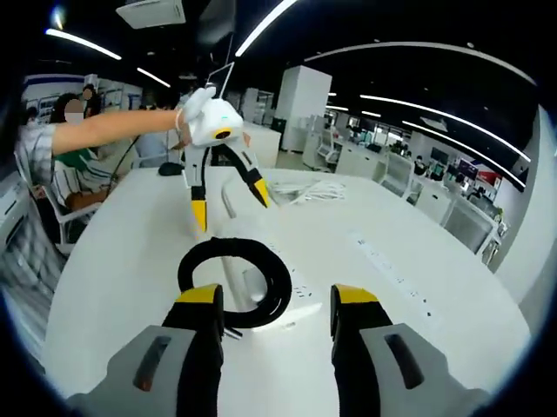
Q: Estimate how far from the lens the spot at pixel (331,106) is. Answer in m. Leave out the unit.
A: 4.71
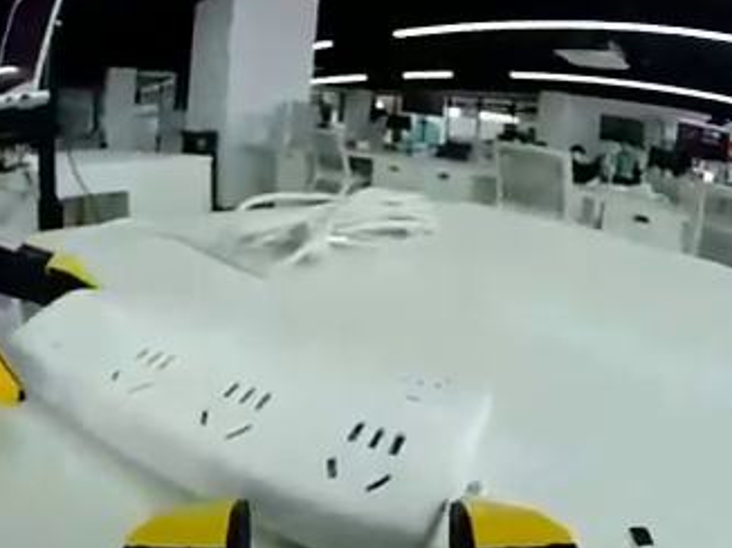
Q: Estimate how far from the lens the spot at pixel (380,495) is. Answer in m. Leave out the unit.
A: 0.11
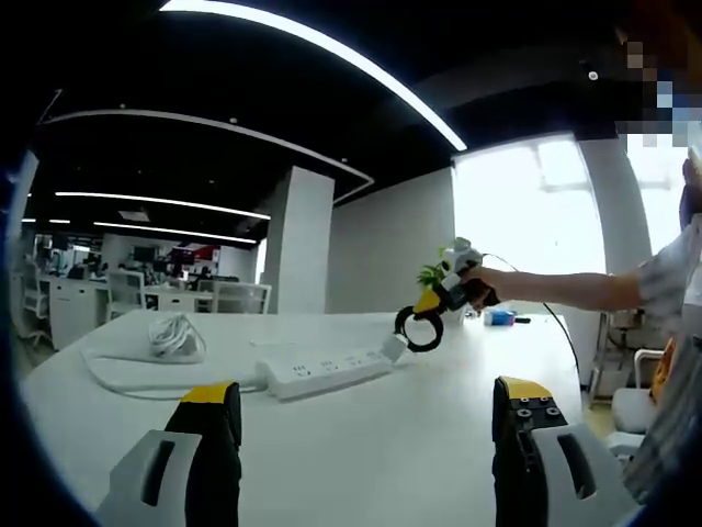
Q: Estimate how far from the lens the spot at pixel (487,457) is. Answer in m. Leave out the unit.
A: 0.12
